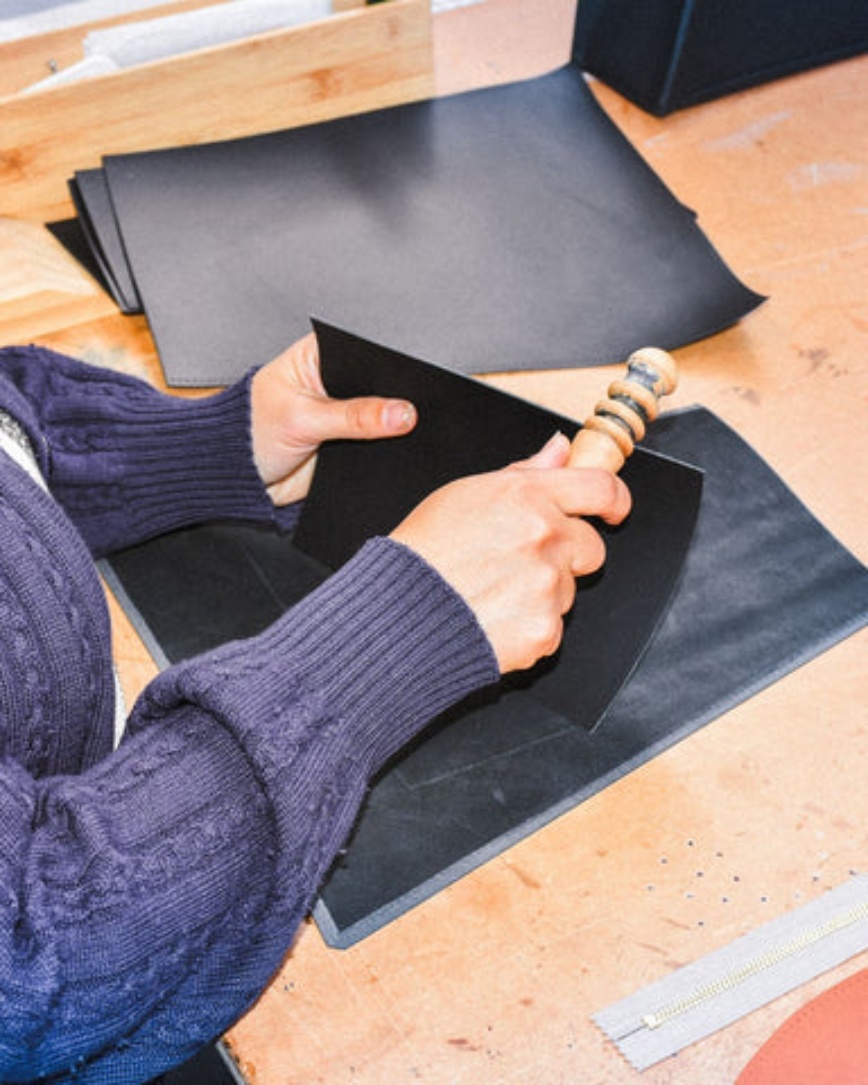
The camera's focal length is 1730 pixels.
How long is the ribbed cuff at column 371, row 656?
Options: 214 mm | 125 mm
125 mm
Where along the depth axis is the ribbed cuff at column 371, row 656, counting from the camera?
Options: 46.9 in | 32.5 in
32.5 in
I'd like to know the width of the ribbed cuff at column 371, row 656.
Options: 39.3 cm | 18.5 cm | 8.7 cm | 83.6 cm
8.7 cm
